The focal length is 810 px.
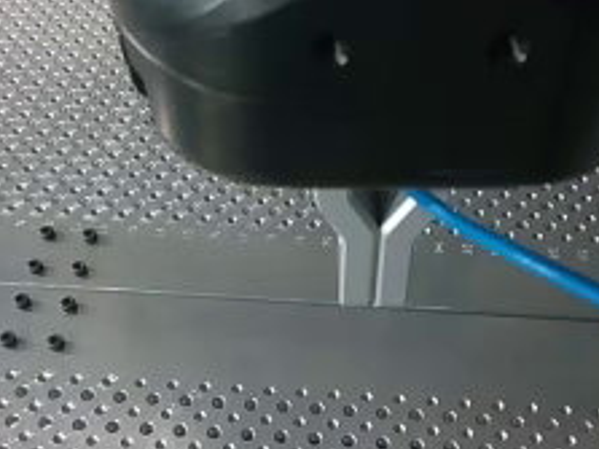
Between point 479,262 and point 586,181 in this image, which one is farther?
point 586,181

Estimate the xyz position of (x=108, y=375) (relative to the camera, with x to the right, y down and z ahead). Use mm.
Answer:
(-119, 94, 507)

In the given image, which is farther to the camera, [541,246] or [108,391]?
[541,246]

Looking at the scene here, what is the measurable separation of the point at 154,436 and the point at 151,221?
0.569ft

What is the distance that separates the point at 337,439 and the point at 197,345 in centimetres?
11.0

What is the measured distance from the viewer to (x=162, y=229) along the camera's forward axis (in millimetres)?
589

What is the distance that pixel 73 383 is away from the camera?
19.84 inches

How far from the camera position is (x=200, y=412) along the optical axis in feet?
1.606

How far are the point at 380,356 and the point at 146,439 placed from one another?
0.153 metres

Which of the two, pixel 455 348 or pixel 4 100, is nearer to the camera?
pixel 455 348

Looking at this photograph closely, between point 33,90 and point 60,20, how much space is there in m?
0.100

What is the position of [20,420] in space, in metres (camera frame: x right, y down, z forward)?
(-0.166, 0.117, 0.485)

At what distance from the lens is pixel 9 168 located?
0.631 metres

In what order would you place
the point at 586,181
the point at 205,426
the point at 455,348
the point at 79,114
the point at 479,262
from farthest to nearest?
the point at 79,114
the point at 586,181
the point at 479,262
the point at 455,348
the point at 205,426

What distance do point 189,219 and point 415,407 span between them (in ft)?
0.708

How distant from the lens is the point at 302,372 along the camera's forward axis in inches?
20.08

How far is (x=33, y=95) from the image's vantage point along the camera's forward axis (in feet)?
2.259

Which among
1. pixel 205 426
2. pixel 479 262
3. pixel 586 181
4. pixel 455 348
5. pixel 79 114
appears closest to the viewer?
pixel 205 426

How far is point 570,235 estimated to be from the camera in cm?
58.8

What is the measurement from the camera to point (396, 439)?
479 mm

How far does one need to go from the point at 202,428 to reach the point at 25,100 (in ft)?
1.130

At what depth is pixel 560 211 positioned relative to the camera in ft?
1.980

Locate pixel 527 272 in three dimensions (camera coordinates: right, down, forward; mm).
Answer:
(159, 34, 565)
